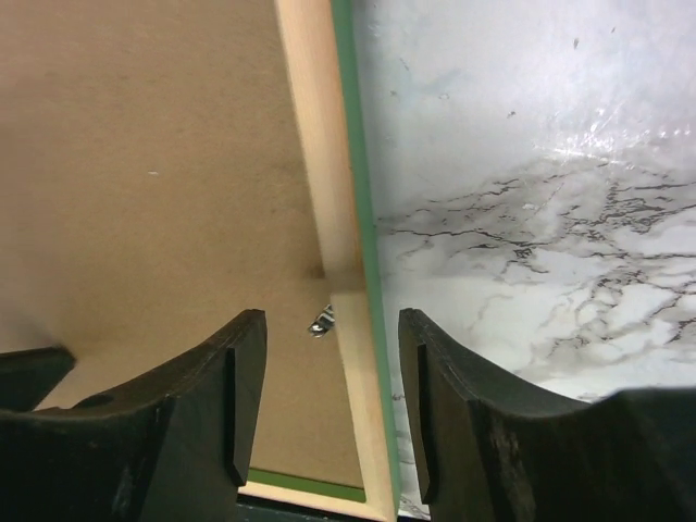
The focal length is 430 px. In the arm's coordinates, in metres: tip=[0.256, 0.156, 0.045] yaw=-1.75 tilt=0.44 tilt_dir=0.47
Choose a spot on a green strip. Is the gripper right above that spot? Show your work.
Green strip: at (351, 81)
Spot straight below the gripper: (344, 299)
Gap right in the image ≈ 0.002 m
Gap up in the image ≈ 0.075 m
Image right, in the arm's axes = (cos(yaw), sin(yaw)) = (cos(-1.75), sin(-1.75)) = (-0.178, -0.984)
Image up, in the arm's axes = (-sin(yaw), cos(yaw)) = (0.984, -0.178)
Move = gap right × image right + gap up × image up = 0.002 × (-0.178, -0.984) + 0.075 × (0.984, -0.178) = (0.073, -0.015) m
Target = tip + move = (0.256, 0.156) + (0.073, -0.015) = (0.329, 0.141) m
Length of the move = √(0.073² + (-0.015)²) = 0.075 m
Lined up (within 0.02 m)? 0.075 ≥ 0.02, so no
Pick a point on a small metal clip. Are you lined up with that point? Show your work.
Small metal clip: at (324, 321)
Spot straight below the gripper: (344, 299)
Gap right in the image ≈ -0.012 m
Gap up in the image ≈ -0.018 m
Image right, in the arm's axes = (cos(yaw), sin(yaw)) = (cos(-1.75), sin(-1.75)) = (-0.178, -0.984)
Image up, in the arm's axes = (-sin(yaw), cos(yaw)) = (0.984, -0.178)
Move = gap right × image right + gap up × image up = -0.012 × (-0.178, -0.984) + (-0.018) × (0.984, -0.178) = (-0.016, 0.015) m
Target = tip + move = (0.256, 0.156) + (-0.016, 0.015) = (0.240, 0.171) m
Length of the move = √((-0.016)² + 0.015²) = 0.022 m
Lined up (within 0.02 m)? 0.022 ≥ 0.02, so no
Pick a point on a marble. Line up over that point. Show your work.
Marble: at (530, 124)
Spot straight below the gripper: (344, 299)
Gap right in the image ≈ 0.056 m
Gap up in the image ≈ 0.063 m
Image right, in the arm's axes = (cos(yaw), sin(yaw)) = (cos(-1.75), sin(-1.75)) = (-0.178, -0.984)
Image up, in the arm's axes = (-sin(yaw), cos(yaw)) = (0.984, -0.178)
Move = gap right × image right + gap up × image up = 0.056 × (-0.178, -0.984) + 0.063 × (0.984, -0.178) = (0.052, -0.066) m
Target = tip + move = (0.256, 0.156) + (0.052, -0.066) = (0.308, 0.090) m
Length of the move = √(0.052² + (-0.066)²) = 0.084 m
Already lined up (within 0.02 m)? 0.084 ≥ 0.02, so no
